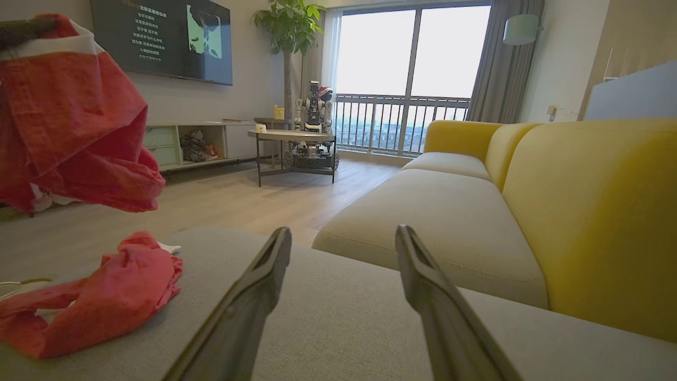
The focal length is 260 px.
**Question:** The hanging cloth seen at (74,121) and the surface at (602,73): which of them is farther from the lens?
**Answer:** The surface at (602,73).

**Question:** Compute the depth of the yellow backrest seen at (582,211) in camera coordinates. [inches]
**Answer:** 20.5 in.

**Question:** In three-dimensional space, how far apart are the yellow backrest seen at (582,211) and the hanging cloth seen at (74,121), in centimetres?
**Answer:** 81.3 cm.

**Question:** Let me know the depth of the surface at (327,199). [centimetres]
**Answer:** 211.0 cm.

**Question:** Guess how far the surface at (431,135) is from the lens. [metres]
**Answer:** 2.752 m.

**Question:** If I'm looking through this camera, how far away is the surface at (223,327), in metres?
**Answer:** 0.067 m.

